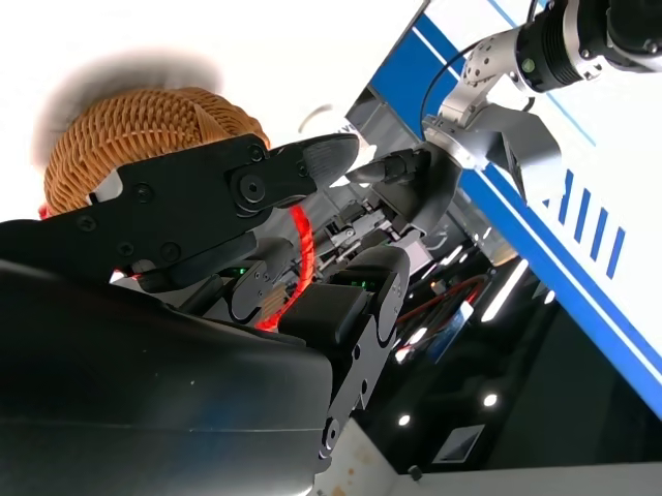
[INFO] direct distance the spot at x=164, y=60–the spot at x=469, y=284 (centimetres): 528.6
[INFO] camera depth of the spot at x=408, y=49 (centimetres): 119.8
[INFO] farther one between the spot at x=634, y=354 and the spot at x=469, y=284: spot at x=469, y=284
[INFO] depth at the spot at x=125, y=123 (centimetres): 27.7
[INFO] proximity winner the spot at x=484, y=130 vs the spot at x=607, y=320: spot at x=484, y=130
[INFO] distance camera to the spot at x=164, y=60 (centimetres): 32.1
